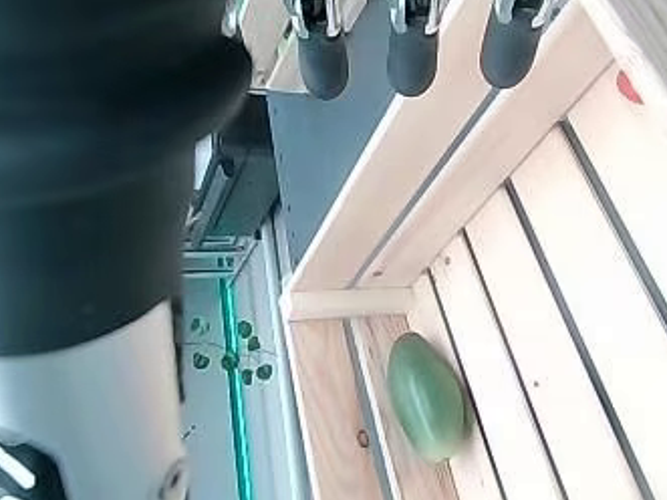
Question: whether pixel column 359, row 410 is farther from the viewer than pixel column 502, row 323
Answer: Yes.

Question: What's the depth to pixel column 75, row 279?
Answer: 6.0 centimeters.

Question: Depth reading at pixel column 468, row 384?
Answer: 49.3 centimeters.

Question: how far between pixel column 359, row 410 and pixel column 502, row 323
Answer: 15.1 centimeters.

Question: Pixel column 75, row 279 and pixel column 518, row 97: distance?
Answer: 34.6 centimeters.

